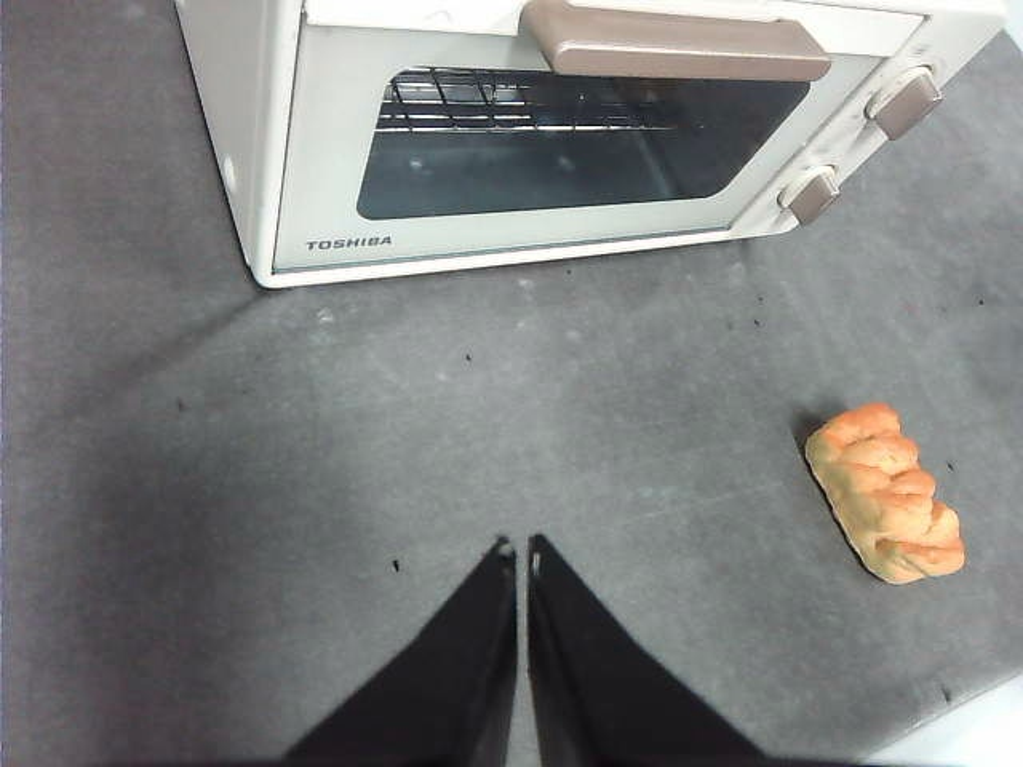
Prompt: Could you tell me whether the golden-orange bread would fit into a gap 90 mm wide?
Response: yes

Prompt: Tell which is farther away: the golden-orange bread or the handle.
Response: the golden-orange bread

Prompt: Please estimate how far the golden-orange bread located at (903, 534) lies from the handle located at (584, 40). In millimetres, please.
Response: 318 mm

